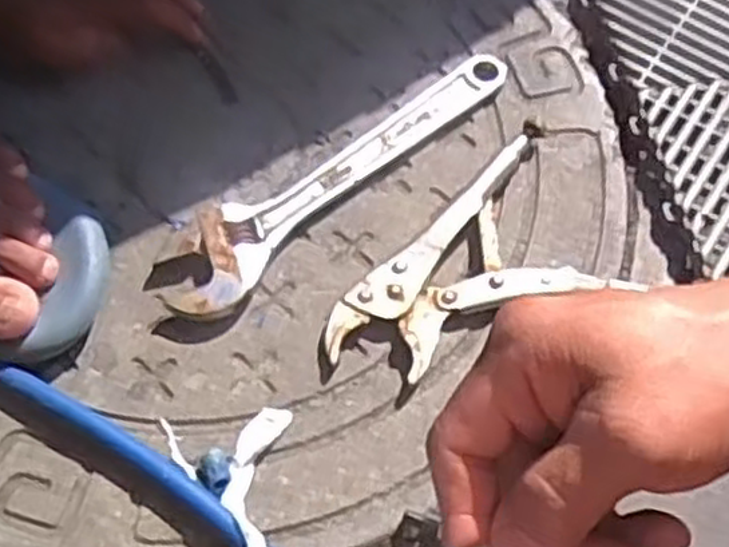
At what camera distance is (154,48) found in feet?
2.236

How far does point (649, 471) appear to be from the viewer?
27.2 centimetres

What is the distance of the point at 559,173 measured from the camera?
0.656m

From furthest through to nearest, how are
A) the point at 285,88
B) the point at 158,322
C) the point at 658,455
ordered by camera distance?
1. the point at 285,88
2. the point at 158,322
3. the point at 658,455

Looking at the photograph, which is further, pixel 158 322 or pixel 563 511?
pixel 158 322

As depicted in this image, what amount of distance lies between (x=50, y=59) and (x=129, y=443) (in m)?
0.303

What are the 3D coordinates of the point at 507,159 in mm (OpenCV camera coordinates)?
(100, -79, 642)

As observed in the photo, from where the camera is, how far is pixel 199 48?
69.4 cm

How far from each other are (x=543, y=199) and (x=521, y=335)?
1.210 ft

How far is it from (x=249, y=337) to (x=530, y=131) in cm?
24.7

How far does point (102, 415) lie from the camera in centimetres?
55.7

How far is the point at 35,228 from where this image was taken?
1.953ft

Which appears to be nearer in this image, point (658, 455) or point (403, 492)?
point (658, 455)

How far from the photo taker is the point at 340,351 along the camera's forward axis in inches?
22.79

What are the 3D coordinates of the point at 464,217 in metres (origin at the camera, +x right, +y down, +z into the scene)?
(0.067, -0.038, 0.615)

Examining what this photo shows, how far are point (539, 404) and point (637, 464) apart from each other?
36 millimetres

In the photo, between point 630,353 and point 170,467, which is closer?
point 630,353

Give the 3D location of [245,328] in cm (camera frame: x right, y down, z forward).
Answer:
(-7.6, 3.5, 58.8)

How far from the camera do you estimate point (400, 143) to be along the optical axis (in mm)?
655

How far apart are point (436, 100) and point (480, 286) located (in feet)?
0.516

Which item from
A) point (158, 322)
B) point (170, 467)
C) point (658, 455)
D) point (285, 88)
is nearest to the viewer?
point (658, 455)

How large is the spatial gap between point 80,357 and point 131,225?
0.101 m

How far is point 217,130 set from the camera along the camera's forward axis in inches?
26.08
